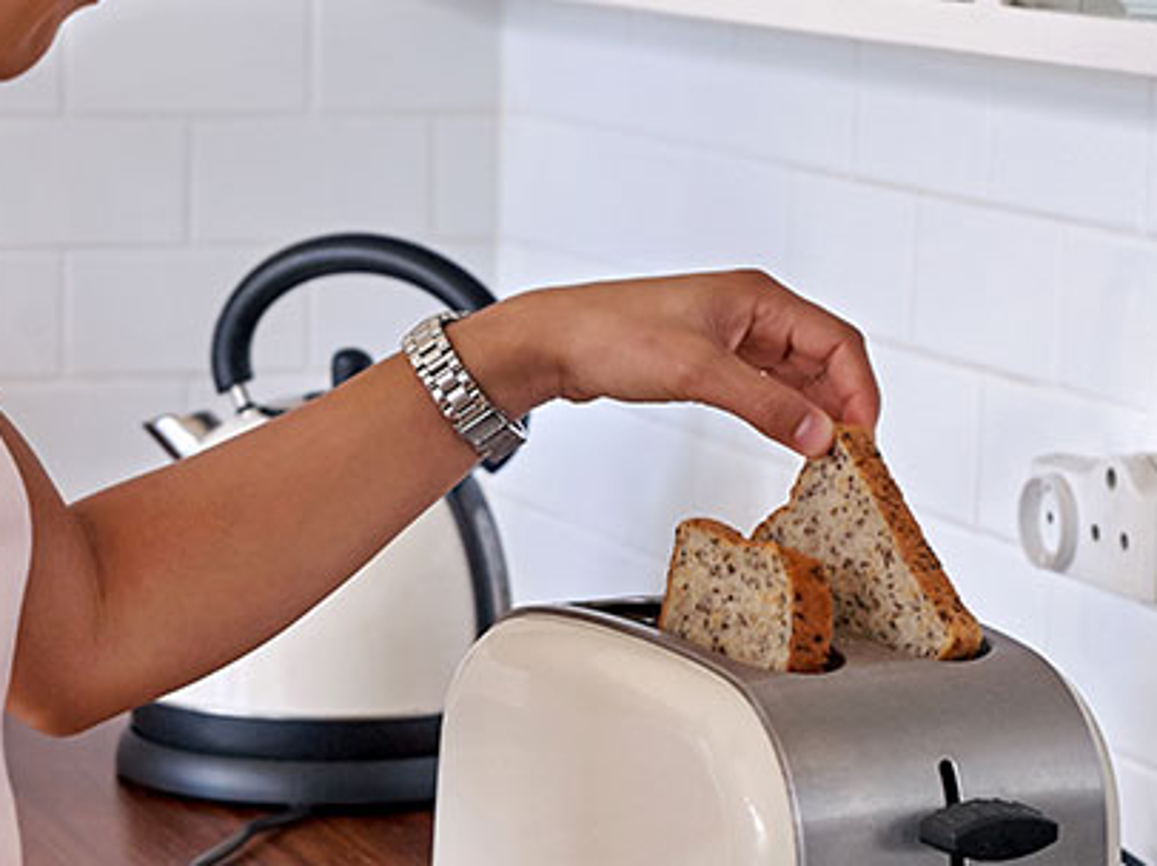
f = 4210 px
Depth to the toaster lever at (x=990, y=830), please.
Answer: roughly 1.49m
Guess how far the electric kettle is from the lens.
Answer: roughly 2.05m
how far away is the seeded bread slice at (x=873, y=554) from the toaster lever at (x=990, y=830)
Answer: roughly 0.13m
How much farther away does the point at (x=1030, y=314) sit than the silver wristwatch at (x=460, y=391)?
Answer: roughly 0.28m
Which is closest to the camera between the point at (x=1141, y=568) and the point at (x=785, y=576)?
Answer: the point at (x=785, y=576)
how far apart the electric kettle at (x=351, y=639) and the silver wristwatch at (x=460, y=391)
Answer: roughly 0.44m
